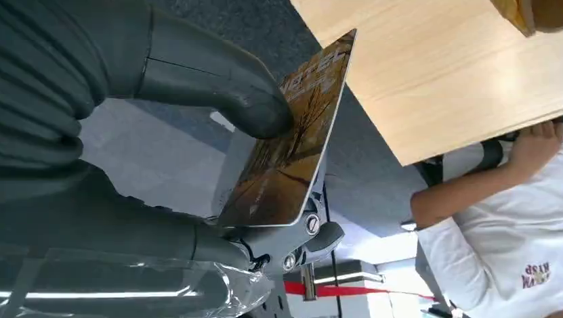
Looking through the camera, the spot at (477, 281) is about 0.745 meters away.
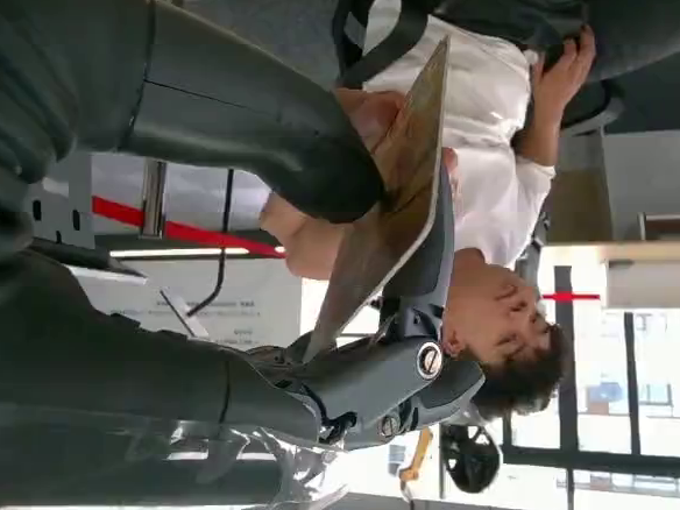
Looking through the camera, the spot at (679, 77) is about 2.228 meters away.
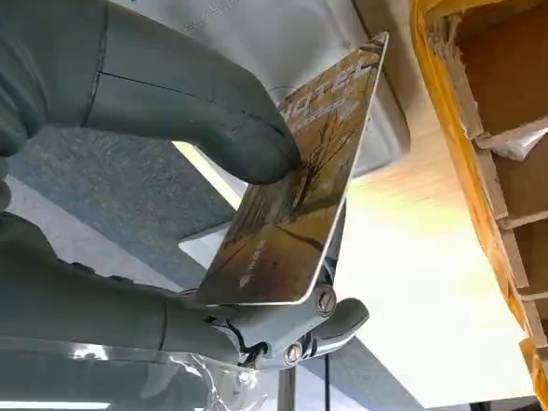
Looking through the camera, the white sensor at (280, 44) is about 0.146 meters away.
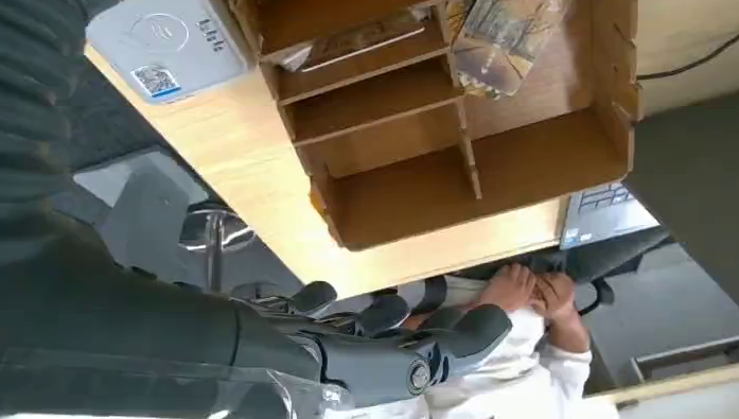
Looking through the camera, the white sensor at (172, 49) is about 0.288 meters away.
